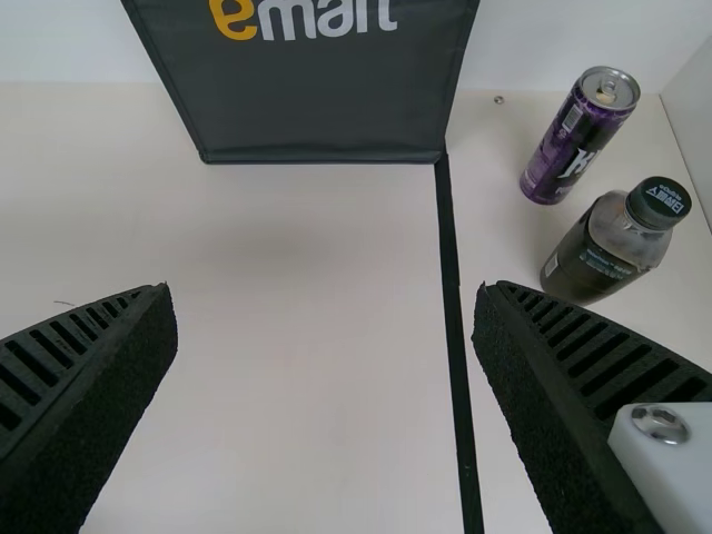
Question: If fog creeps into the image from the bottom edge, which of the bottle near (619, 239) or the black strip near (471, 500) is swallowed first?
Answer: the black strip

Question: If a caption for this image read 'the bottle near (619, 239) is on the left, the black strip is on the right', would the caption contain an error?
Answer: yes

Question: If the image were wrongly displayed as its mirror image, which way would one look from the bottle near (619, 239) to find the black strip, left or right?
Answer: right

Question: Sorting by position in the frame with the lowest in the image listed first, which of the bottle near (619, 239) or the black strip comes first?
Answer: the black strip

